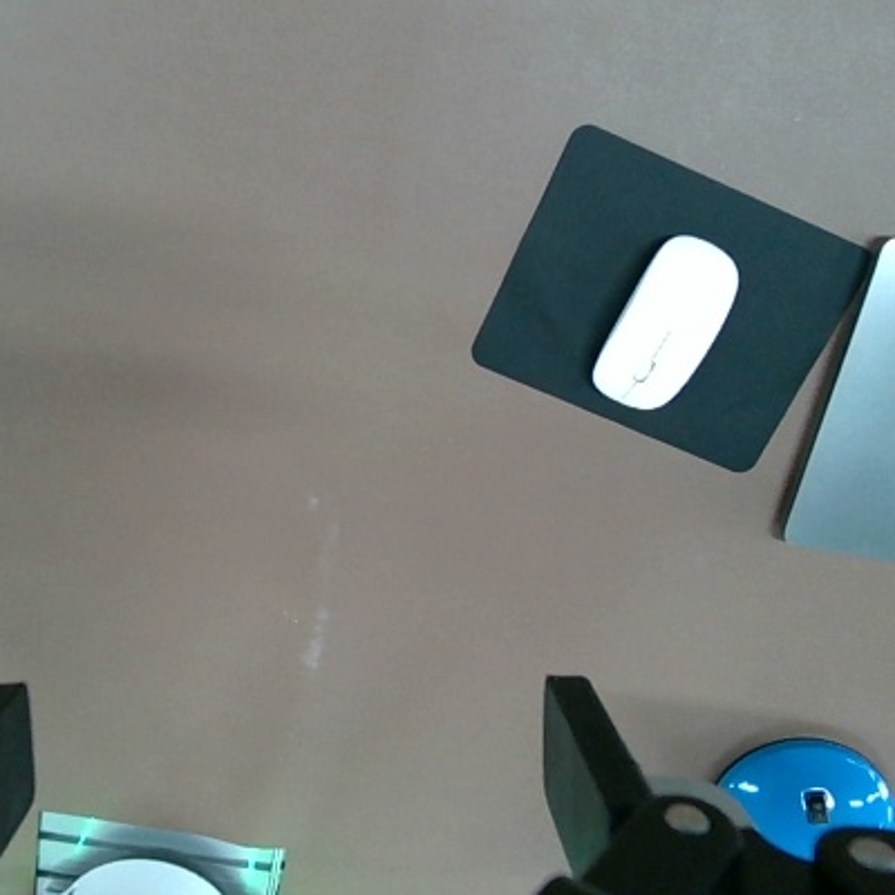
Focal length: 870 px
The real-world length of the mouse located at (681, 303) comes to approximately 0.112 m.
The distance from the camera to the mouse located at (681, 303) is 0.523 m.
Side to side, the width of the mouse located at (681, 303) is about 0.058 m.
